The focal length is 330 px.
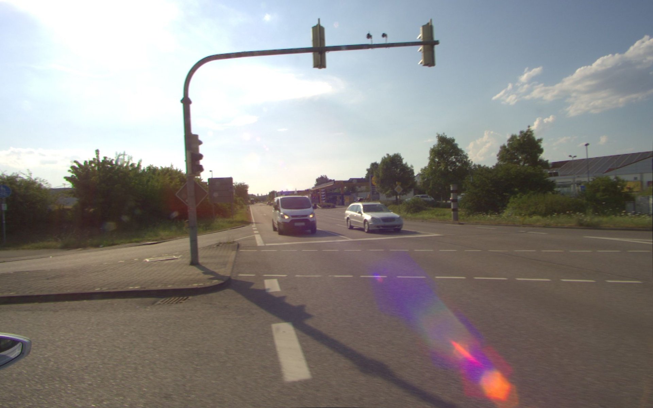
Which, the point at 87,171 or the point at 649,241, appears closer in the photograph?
the point at 649,241

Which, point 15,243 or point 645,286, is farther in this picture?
point 15,243

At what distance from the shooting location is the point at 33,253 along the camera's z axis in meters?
13.9

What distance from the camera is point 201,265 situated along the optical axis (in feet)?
29.0

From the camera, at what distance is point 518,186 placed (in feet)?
79.1

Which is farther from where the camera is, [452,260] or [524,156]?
[524,156]

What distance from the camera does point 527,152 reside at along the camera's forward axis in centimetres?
3478

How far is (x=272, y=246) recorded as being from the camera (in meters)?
12.6

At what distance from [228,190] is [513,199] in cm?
2620

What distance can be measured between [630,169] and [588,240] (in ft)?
241

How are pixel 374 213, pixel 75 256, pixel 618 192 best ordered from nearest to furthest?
pixel 75 256, pixel 374 213, pixel 618 192

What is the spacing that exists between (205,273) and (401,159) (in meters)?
47.2

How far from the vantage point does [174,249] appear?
12.7 metres

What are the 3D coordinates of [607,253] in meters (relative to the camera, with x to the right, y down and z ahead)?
(7.69, 1.14, 9.13)

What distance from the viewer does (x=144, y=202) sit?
26920mm

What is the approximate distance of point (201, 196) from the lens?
9.12 metres

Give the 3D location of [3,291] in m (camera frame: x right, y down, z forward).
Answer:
(-5.81, 1.41, 6.00)

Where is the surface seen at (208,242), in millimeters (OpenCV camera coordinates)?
(-5270, 1382, 14890)

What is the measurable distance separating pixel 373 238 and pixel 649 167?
76394mm

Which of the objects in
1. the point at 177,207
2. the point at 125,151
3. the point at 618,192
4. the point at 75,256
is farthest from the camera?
the point at 177,207

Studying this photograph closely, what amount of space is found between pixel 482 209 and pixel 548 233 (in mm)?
11152

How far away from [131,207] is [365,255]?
23.2 m

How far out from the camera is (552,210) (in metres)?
21.1
